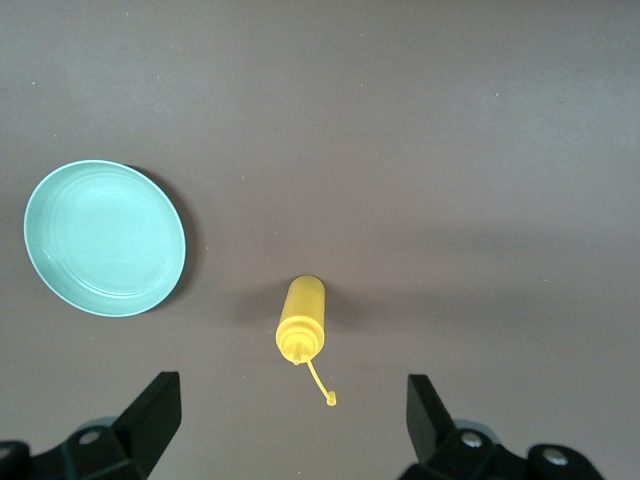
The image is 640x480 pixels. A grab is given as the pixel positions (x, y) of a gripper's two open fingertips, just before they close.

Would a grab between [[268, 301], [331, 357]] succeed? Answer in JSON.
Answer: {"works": true}

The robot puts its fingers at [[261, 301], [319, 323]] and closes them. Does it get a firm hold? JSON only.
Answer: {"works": false, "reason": "finger_hits_object"}

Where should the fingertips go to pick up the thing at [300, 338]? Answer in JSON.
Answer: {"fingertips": [[267, 324], [334, 334]]}

